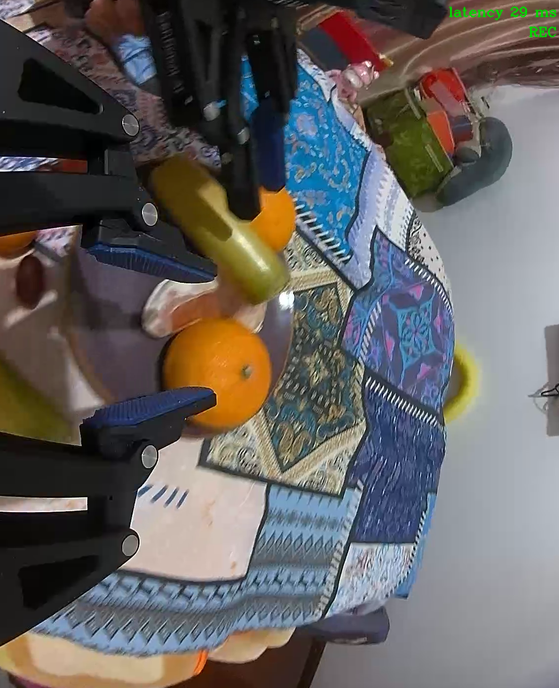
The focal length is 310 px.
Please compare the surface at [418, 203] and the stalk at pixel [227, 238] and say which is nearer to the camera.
The stalk at pixel [227, 238]
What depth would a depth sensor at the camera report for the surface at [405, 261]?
41.3 centimetres
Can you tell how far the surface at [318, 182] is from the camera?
31.5 centimetres
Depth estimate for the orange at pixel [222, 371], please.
16.3 centimetres
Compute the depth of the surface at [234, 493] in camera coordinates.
21.7 centimetres
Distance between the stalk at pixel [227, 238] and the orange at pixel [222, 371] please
7.8 centimetres
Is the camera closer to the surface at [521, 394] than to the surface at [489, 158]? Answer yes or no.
Yes
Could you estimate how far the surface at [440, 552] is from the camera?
85.6 centimetres
